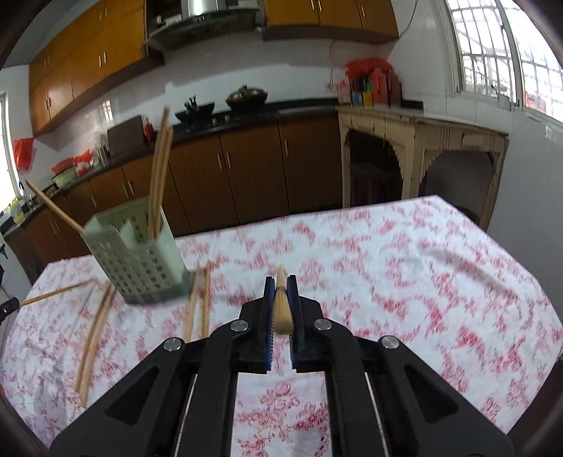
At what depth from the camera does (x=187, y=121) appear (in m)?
1.340

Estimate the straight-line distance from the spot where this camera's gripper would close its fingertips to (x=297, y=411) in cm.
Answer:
13.9

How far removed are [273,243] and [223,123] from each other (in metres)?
1.214

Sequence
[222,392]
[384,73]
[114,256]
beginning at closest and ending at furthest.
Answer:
[222,392], [114,256], [384,73]

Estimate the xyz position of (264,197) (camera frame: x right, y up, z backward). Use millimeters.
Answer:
(-116, 220, -1519)

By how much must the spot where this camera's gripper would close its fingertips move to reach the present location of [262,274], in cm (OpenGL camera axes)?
(-2.9, -3.3, -19.3)

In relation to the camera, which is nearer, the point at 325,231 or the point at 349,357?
the point at 349,357

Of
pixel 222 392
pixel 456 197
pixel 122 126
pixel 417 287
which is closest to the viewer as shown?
pixel 222 392

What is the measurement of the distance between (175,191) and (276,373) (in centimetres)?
145.6

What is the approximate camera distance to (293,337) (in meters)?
0.077

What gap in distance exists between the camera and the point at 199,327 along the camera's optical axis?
24.7cm

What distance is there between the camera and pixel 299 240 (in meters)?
0.381

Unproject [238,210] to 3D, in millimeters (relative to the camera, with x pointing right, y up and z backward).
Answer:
(-306, 131, -1541)

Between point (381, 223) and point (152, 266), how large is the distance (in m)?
0.403

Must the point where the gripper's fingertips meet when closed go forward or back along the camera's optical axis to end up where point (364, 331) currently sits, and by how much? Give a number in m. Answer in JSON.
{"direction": "forward", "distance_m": 0.089}

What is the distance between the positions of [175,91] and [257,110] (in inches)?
31.70

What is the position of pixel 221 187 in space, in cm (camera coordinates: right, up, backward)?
(-40.7, 27.9, -142.3)

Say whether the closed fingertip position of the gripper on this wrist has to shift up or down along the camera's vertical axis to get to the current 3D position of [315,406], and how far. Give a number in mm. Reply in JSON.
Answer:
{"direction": "down", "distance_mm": 133}

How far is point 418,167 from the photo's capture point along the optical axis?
659mm

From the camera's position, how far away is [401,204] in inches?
17.70

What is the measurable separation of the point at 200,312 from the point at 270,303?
214 mm

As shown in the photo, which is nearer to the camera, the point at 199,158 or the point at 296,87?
the point at 199,158

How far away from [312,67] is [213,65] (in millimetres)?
861

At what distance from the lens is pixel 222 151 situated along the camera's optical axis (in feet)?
4.258

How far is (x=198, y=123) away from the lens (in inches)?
54.22

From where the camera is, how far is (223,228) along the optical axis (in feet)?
5.260

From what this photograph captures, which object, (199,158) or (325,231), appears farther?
(199,158)
